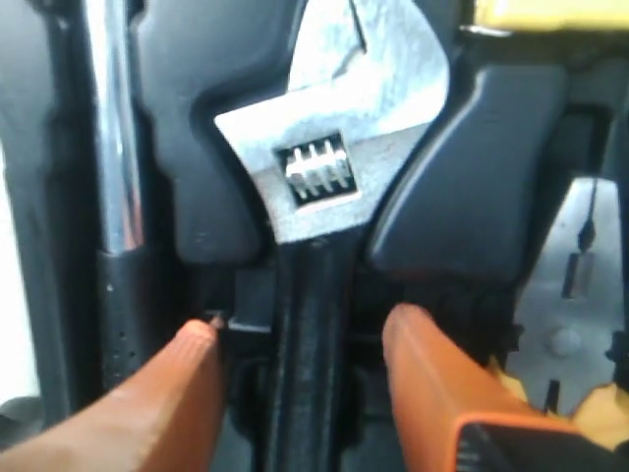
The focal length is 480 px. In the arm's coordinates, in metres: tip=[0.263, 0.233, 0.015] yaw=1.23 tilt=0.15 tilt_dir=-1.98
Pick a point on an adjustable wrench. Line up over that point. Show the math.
Adjustable wrench: at (329, 147)
Going straight down, the gripper lands at: (315, 326)
Gap right in the picture ≈ 0.001 m
Gap up in the picture ≈ 0.047 m
Picture right, in the arm's axes = (cos(yaw), sin(yaw)) = (cos(1.23), sin(1.23)) = (0.334, 0.942)
Picture up, in the arm's axes = (-sin(yaw), cos(yaw)) = (-0.942, 0.334)
Move = gap right * picture right + gap up * picture up = 0.001 * (0.334, 0.942) + 0.047 * (-0.942, 0.334) = (-0.044, 0.017) m
Goal = tip + move = (0.263, 0.233) + (-0.044, 0.017) = (0.219, 0.250) m
Length of the move = sqrt((-0.044)^2 + 0.017^2) = 0.047 m
Already lined up (within 0.02 m)? 0.047 >= 0.02, so no
